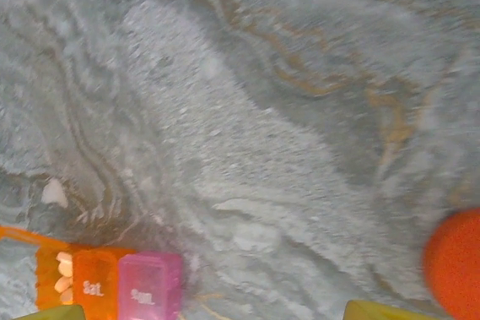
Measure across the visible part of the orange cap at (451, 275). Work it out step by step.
Real size ≈ 4.0 cm
Endpoints: (451, 216), (451, 315)
Apparent size = 315 − 216 = 99 px
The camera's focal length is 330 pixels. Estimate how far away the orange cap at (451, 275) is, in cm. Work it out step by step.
Distance = focal length × real size / apparent size = 330 × 4.0 / 99 = 13.3 cm
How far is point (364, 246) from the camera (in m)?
0.153
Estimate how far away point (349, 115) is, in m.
0.154
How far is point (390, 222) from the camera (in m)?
0.149
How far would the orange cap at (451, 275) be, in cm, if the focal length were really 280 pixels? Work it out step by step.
Distance = focal length × real size / apparent size = 280 × 4.0 / 99 = 11.3 cm
